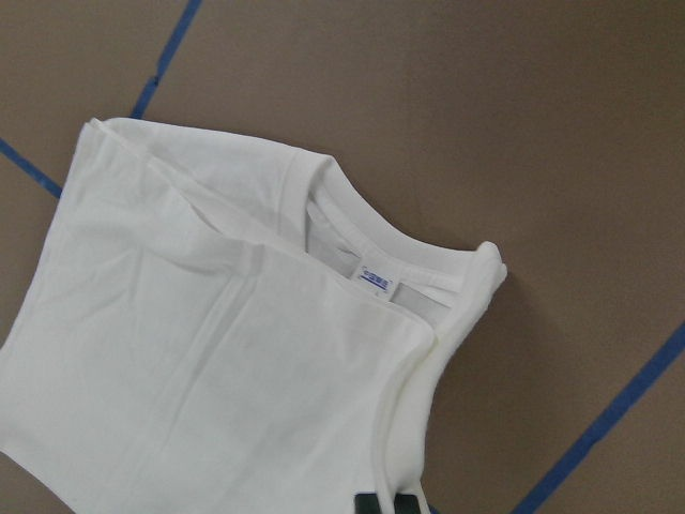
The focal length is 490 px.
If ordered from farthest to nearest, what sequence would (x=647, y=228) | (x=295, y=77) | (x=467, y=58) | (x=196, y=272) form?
(x=196, y=272), (x=295, y=77), (x=467, y=58), (x=647, y=228)

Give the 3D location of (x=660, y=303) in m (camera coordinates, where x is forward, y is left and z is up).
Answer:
(0.291, -0.187, -0.028)

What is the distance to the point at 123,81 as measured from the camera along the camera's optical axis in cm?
38.9

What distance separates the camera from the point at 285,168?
0.354 metres

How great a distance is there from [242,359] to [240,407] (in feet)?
0.122

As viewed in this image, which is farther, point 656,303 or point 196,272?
point 196,272

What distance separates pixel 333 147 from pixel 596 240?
0.586ft

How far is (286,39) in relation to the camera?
13.63 inches

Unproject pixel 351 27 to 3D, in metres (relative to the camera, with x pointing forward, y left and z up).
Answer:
(0.332, -0.005, 0.153)

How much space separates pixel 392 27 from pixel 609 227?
7.34 inches

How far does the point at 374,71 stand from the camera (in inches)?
13.03

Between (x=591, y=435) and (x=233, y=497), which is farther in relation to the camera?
(x=233, y=497)

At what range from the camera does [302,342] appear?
0.358m

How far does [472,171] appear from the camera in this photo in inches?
12.51

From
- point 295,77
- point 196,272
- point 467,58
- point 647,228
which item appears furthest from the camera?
point 196,272

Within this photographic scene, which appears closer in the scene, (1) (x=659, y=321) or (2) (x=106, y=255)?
(1) (x=659, y=321)

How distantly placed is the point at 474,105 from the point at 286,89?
130 mm

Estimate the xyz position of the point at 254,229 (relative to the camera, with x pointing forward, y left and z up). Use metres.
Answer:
(0.365, 0.066, 0.019)

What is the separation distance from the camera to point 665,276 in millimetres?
290

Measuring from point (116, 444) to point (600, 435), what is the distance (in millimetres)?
369

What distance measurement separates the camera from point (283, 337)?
0.363 metres

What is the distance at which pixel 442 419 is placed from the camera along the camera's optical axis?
1.091ft

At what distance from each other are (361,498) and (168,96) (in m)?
0.328
